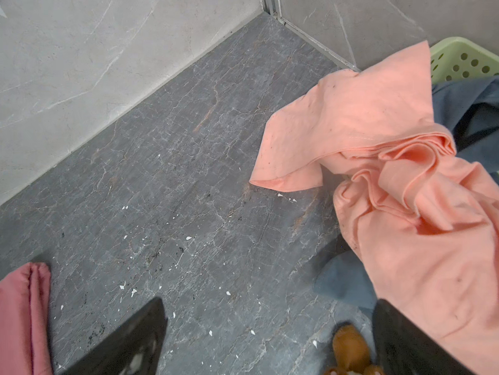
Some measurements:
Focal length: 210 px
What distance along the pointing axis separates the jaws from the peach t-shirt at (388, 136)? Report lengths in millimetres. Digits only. 150
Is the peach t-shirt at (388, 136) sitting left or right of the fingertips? right
